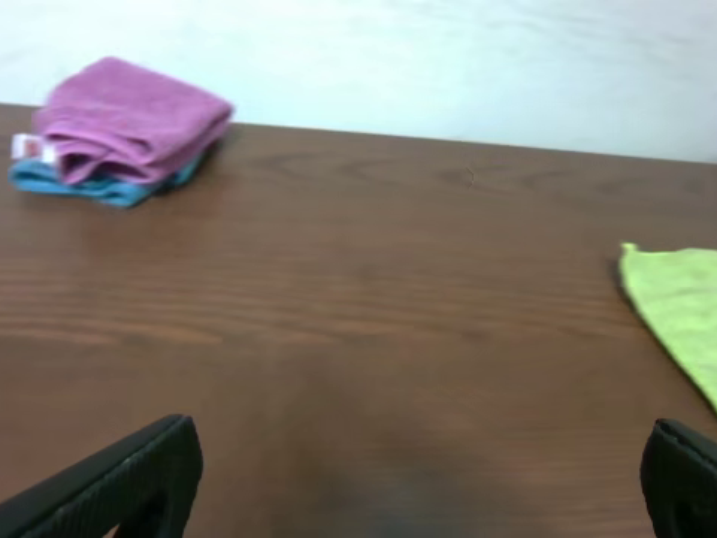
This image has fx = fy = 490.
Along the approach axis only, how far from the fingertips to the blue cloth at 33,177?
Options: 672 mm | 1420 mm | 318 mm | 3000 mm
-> 318 mm
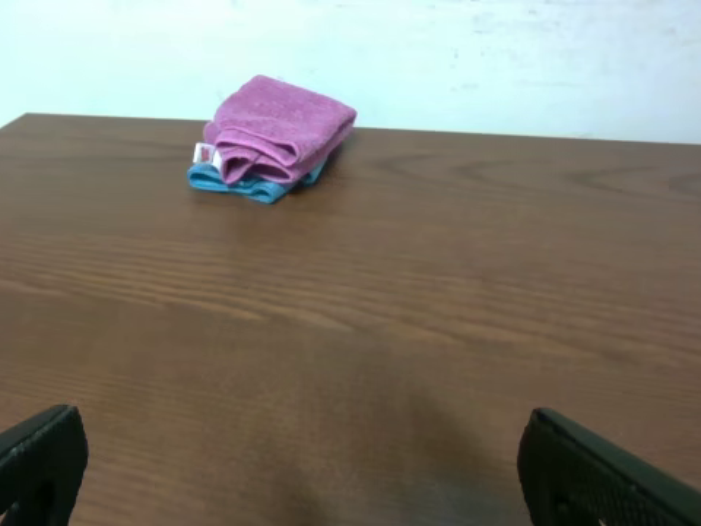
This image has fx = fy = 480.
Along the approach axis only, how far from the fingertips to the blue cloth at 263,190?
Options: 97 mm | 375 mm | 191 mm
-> 375 mm
